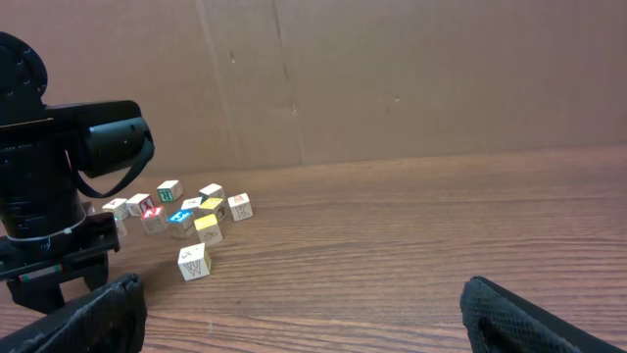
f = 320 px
1. If the pale picture cube @ (170,189) and the whitish wooden cube @ (194,260) were towed in a line straight toward the camera, would the pale picture cube @ (170,189) be in front?
no
2. To move the whitish wooden cube @ (194,260) farther from the middle of the picture, which way would it have to go, right or left?
left
3. If the pale picture cube @ (170,189) and the whitish wooden cube @ (194,260) were lined up directly in front of the lens without changing how far each is from it, which would be at least partly hidden, the whitish wooden cube @ (194,260) or the pale picture cube @ (170,189)?
the pale picture cube
4. To spot the whitish wooden cube @ (194,260) near the beginning of an edge-to-edge sweep of the photo, should the sweep begin at the left or right edge?
left
5. Which vertical rule-of-thirds line is the pale picture cube @ (170,189) farther from: left or right?
right
